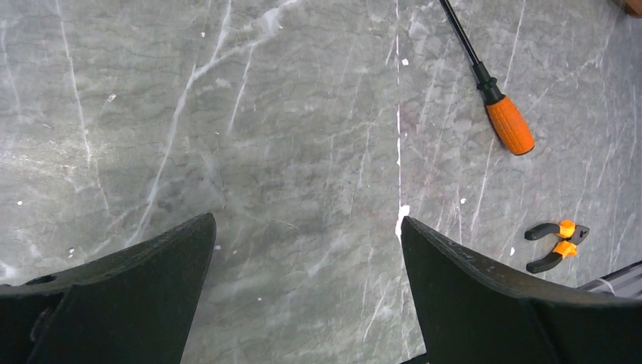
**Need the left-right offset of the screwdriver wrt the fingertips. A rough figure will do.**
Right by 190 millimeters.

**Determine the axial distance between the fingertips and the screwdriver. A rough figure will do.**
174 millimeters.

